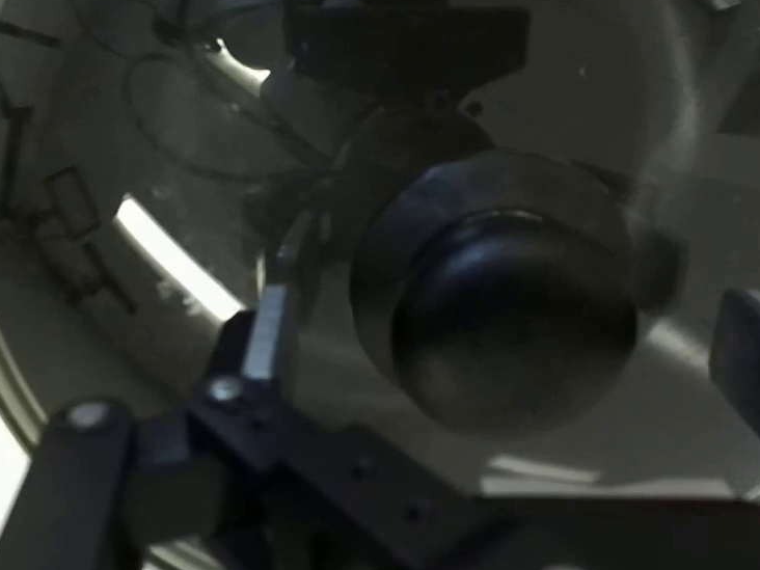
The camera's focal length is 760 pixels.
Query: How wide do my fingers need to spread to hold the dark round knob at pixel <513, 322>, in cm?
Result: 4.4 centimetres.
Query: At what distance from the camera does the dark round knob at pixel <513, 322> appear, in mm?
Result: 134 millimetres.
